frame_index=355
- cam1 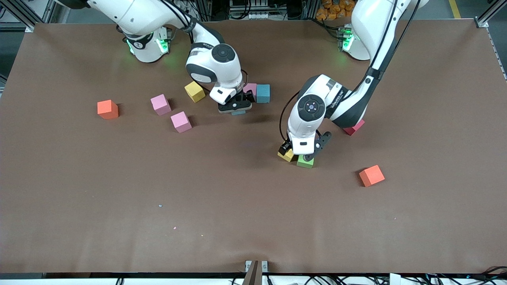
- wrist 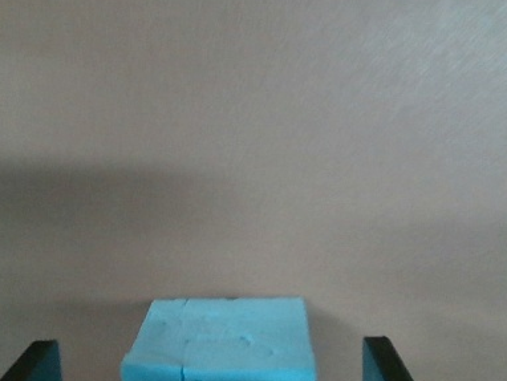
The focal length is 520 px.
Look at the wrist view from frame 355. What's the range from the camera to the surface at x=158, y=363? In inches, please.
The z-distance from the camera to the surface at x=158, y=363 is 6.1 in.

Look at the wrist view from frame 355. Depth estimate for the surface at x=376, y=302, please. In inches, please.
The z-distance from the camera to the surface at x=376, y=302 is 8.4 in.

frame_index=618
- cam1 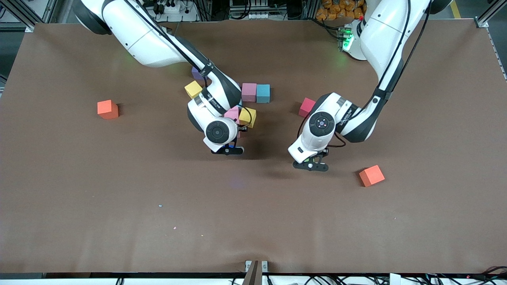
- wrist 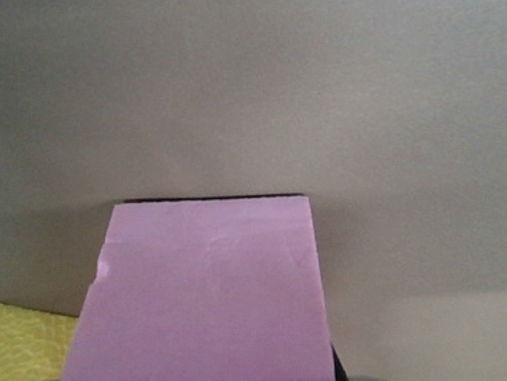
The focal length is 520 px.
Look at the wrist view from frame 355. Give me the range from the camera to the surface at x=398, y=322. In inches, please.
The photo places the surface at x=398, y=322 at a depth of 8.4 in.

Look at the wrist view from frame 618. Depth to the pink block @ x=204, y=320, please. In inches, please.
Relative to the camera, the pink block @ x=204, y=320 sits at a depth of 4.8 in.

